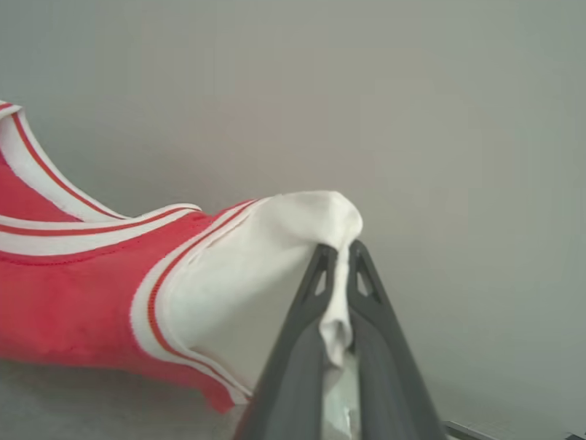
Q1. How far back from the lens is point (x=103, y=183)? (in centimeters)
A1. 51.3 cm.

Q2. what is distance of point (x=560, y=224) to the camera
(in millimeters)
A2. 308 mm.

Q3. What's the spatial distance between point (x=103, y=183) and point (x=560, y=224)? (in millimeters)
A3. 550 mm.

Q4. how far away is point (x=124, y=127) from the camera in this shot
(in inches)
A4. 17.4 in.

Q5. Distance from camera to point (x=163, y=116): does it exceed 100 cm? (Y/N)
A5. N.

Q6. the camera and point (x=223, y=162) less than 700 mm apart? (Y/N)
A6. Y.

